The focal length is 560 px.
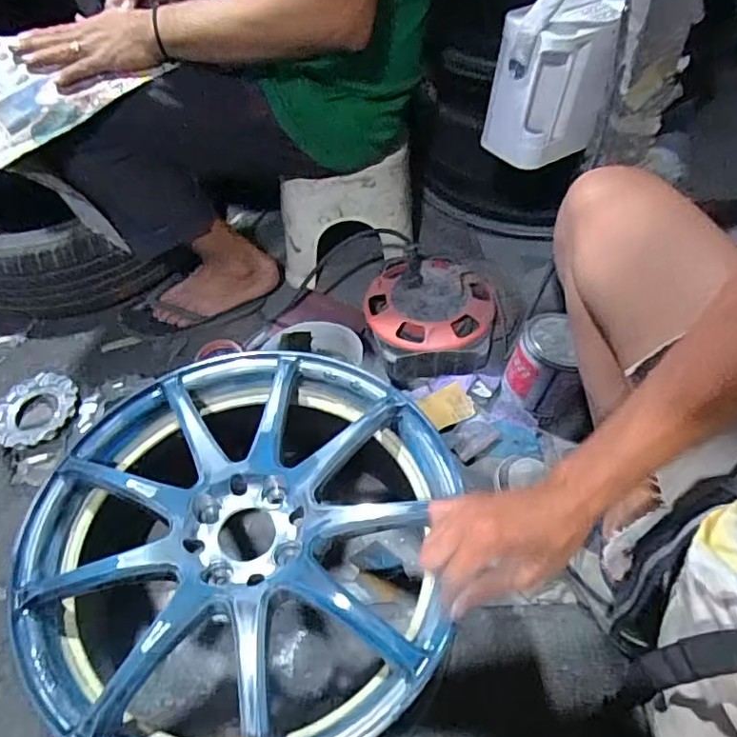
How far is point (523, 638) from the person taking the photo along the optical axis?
65.0 cm

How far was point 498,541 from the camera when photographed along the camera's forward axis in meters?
0.438

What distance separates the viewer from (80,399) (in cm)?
84.9

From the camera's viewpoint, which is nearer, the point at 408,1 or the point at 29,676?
the point at 29,676

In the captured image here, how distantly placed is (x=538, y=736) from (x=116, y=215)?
812 millimetres

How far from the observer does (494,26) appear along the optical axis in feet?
2.883

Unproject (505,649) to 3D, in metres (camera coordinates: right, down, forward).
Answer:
(0.154, 0.319, 0.640)

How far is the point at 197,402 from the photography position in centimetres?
66.9

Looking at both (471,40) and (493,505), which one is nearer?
(493,505)

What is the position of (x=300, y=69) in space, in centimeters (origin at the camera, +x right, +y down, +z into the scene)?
(-8.6, -37.1, 70.0)

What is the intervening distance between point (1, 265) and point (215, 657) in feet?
2.258

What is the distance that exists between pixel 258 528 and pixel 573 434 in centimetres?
47.0

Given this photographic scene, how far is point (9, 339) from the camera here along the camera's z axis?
0.944 metres

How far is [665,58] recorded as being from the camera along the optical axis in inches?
25.10

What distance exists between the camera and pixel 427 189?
3.616ft

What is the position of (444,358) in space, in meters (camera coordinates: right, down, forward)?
(0.112, -0.014, 0.850)

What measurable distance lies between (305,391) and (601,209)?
0.370 metres

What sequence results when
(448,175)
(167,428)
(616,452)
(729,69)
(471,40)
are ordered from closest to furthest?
1. (616,452)
2. (167,428)
3. (471,40)
4. (448,175)
5. (729,69)

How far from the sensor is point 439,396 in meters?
0.858

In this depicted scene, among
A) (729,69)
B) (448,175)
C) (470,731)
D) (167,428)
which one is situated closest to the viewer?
(470,731)

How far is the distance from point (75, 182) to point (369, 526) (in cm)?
56.6

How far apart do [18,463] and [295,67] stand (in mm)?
676
